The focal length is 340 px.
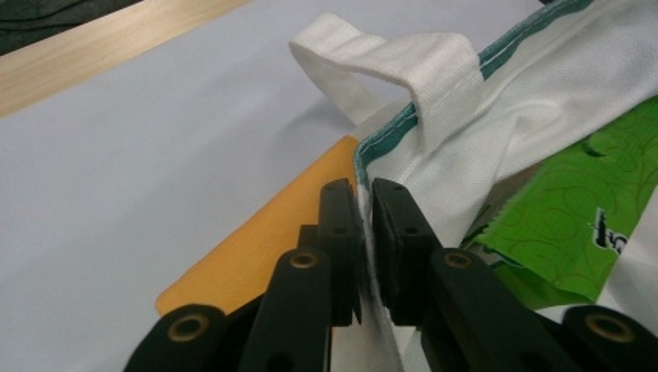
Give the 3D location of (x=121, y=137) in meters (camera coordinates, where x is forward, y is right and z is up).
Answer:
(0.222, -0.138, 0.033)

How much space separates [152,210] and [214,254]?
0.285 ft

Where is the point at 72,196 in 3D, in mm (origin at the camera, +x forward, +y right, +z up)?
(202, -155, -6)

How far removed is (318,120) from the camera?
0.253 metres

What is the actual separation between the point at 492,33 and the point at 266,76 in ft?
0.748

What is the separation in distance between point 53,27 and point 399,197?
1.389m

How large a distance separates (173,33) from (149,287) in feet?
0.680

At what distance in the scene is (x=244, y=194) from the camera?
0.219 meters

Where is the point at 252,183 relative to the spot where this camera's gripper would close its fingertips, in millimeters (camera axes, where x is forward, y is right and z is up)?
(110, -61, 9)

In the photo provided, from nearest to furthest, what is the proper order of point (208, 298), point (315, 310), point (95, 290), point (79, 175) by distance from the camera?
point (315, 310), point (208, 298), point (95, 290), point (79, 175)

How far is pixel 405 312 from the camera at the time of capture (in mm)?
77

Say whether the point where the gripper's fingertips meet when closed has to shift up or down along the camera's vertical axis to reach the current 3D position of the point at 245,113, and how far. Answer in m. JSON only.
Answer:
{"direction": "up", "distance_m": 0.060}

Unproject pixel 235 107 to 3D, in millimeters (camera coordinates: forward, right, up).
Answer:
(245, -69, 57)

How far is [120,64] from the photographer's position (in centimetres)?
24.6

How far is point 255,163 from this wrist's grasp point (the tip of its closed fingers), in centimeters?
13.3

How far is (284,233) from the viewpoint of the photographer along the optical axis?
5.63 inches

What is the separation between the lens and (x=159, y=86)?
0.797 ft

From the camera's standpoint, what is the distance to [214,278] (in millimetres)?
137

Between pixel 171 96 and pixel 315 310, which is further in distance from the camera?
pixel 171 96

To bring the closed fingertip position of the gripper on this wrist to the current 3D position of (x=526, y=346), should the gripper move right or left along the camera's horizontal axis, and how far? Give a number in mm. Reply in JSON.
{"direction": "right", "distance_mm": 18}

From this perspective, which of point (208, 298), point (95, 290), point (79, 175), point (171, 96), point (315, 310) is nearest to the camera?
point (315, 310)

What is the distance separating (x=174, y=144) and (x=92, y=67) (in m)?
0.101

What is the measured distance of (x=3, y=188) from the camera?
0.648 ft

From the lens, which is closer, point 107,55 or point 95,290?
point 95,290

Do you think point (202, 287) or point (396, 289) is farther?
point (202, 287)

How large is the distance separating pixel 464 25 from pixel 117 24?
31.3 cm

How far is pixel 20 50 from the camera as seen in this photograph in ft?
0.832
